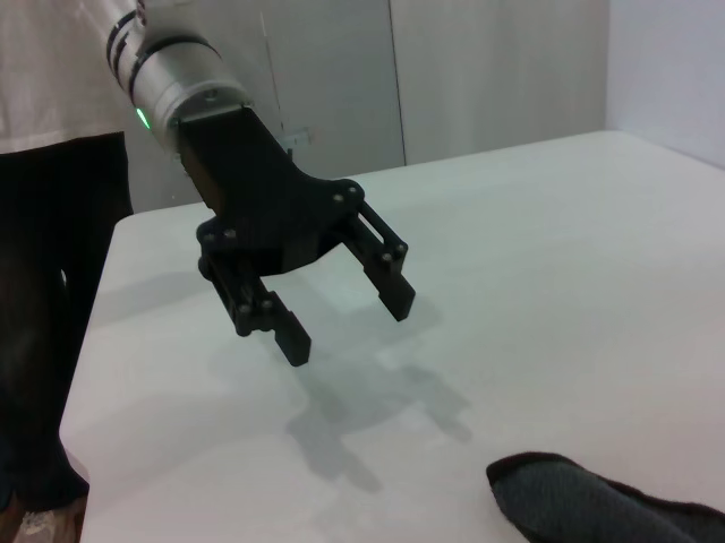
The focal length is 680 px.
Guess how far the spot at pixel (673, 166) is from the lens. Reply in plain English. It's roughly 27.7 in from the lens.
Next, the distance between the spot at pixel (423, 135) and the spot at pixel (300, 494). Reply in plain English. They're about 62.9 in apart.
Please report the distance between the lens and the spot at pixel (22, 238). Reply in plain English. 46.3 in or so.
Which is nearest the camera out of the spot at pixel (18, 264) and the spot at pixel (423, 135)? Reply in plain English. It looks like the spot at pixel (18, 264) is nearer.
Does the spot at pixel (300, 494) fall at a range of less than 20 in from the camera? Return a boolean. True
